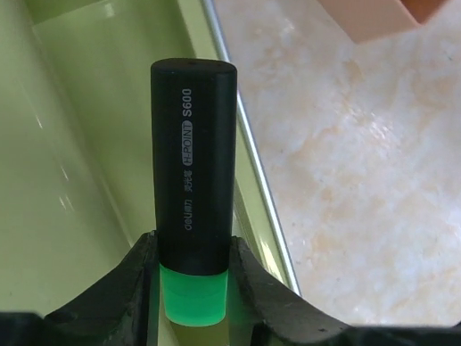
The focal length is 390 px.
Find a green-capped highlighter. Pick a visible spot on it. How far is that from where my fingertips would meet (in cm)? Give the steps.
Where the fingertips would meet: at (193, 247), depth ≈ 14.9 cm
Green-capped highlighter: at (193, 83), depth ≈ 10.3 cm
Ahead = object depth - fingertip depth = 10.3 - 14.9 = -4.6 cm
Right of the fingertips ≈ 0.0 cm
Down from the fingertips ≈ -5.0 cm
Total distance = √(ahead² + right² + down²) = √((-4.6)² + 0.0² + (-5.0)²) = 6.8 cm
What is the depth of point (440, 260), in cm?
38.5
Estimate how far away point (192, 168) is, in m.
0.114
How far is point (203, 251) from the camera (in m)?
0.126
